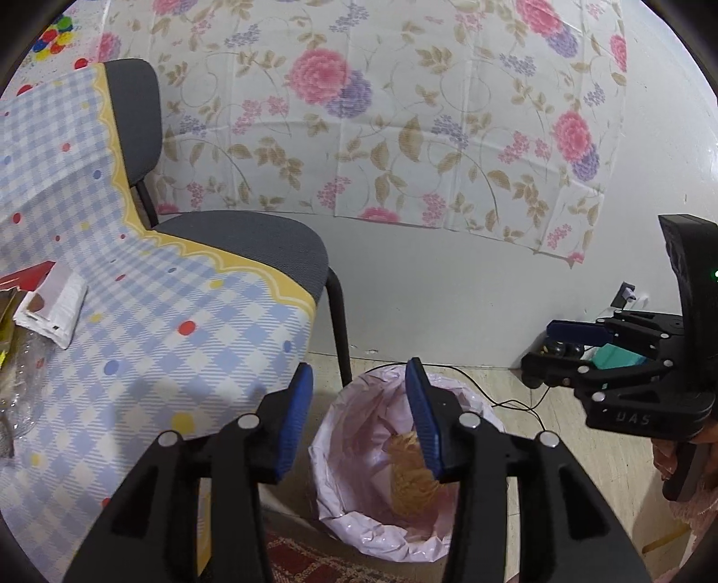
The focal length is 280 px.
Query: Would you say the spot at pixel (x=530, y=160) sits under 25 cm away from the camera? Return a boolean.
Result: False
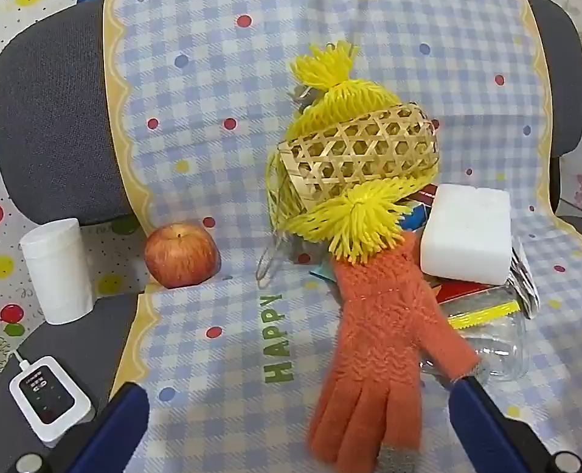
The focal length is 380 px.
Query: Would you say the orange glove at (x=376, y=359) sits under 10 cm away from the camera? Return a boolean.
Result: False
